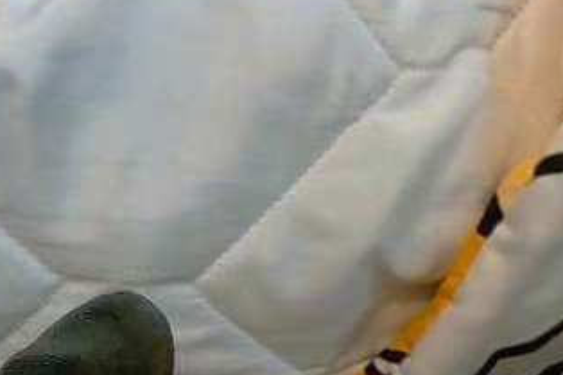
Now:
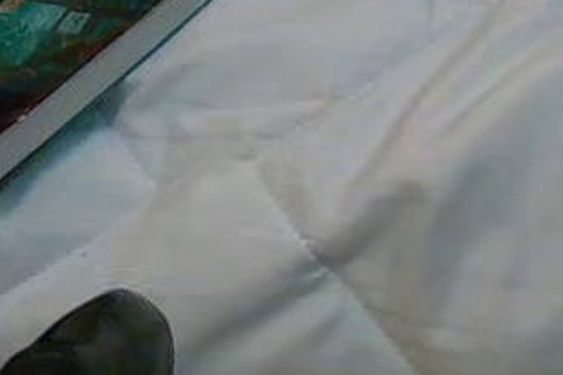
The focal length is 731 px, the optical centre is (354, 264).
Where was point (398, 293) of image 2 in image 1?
[11, 189]
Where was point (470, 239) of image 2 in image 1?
[80, 125]
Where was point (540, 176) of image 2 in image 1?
[147, 55]
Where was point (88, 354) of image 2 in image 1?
on the gripper
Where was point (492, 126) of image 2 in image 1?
[91, 5]
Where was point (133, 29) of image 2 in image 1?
out of view
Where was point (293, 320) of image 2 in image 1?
out of view
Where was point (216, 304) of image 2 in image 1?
out of view
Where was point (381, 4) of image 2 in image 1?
out of view
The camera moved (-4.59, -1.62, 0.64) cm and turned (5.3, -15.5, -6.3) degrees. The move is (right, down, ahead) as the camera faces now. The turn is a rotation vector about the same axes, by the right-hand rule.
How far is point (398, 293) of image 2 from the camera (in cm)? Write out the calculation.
Match in image 1: (11, 189)
Lens distortion: small
With the camera's turn undone = (11, 189) rotated by (-5.3, 15.5, 6.3) degrees = (237, 237)
Shift in x = 237 - 398 = -161 px
Pixels from centre = 237 - 354 = -117 px
Depth = (focal length × move right - pixels from centre × move ahead) / shift = (731 × (-4.59) - (-117) × 0.64) / (-161) = (-3355.29 - (-74.88)) / (-161) = -3280.41 / (-161) = 20.4 cm
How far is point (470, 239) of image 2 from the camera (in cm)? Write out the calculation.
Match in image 1: (80, 125)
Lens distortion: small
With the camera's turn undone = (80, 125) rotated by (-5.3, 15.5, 6.3) degrees = (303, 184)
Shift in x = 303 - 470 = -167 px
Pixels from centre = 303 - 354 = -51 px
Depth = (focal length × move right - pixels from centre × move ahead) / shift = (731 × (-4.59) - (-51) × 0.64) / (-167) = (-3355.29 - (-32.64)) / (-167) = -3322.65 / (-167) = 19.9 cm
